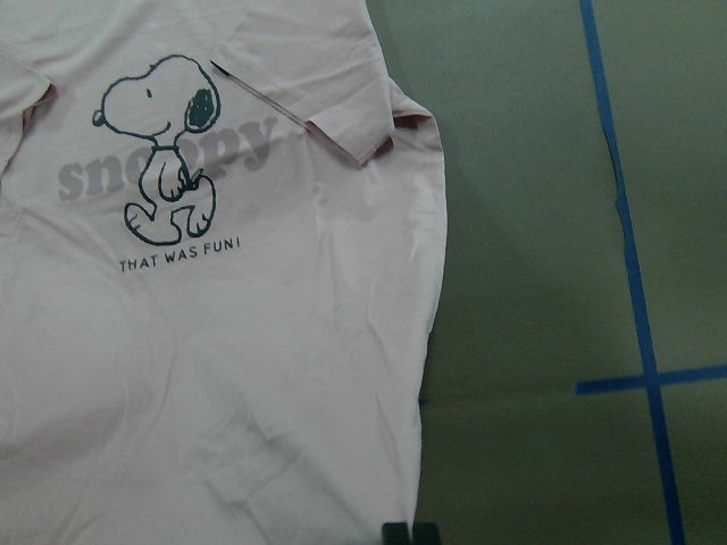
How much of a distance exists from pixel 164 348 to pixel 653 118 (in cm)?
44.5

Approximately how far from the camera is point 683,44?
425 millimetres

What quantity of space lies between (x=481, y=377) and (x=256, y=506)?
0.651 feet

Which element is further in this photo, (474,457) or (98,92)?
(98,92)

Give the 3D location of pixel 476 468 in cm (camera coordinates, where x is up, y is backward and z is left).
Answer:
(-15.7, -41.7, -8.9)

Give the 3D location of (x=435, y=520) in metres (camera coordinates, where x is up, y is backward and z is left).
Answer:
(-0.199, -0.417, -0.056)

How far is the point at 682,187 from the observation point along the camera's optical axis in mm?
417

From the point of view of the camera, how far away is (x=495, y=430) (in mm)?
418

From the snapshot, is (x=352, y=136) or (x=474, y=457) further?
(x=352, y=136)

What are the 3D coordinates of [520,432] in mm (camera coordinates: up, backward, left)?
(-128, -416, -123)

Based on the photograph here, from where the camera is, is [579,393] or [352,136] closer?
[579,393]

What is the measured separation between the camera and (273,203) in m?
0.452

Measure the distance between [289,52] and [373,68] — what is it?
7.6 centimetres

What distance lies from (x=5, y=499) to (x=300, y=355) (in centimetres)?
27.9

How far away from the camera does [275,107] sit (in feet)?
1.508

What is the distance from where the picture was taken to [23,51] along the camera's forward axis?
490mm

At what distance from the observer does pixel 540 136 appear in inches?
17.05

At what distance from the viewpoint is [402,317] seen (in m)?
0.407

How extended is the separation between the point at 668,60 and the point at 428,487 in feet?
1.300

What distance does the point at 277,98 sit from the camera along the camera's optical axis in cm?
46.0

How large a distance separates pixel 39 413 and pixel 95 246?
148 mm
